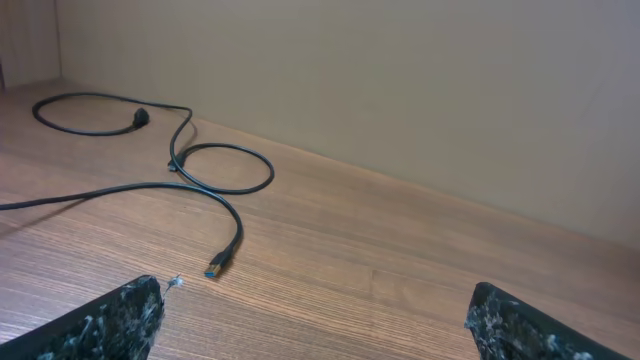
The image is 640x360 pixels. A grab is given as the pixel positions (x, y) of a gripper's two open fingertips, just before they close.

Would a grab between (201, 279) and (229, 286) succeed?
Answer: No

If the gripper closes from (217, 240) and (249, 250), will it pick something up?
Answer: Yes

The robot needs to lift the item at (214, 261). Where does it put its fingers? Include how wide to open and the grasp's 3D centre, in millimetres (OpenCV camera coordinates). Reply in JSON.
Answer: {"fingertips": [[219, 245], [243, 253]], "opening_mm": 28, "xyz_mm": [-96, 74, 351]}

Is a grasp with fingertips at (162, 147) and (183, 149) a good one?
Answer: Yes

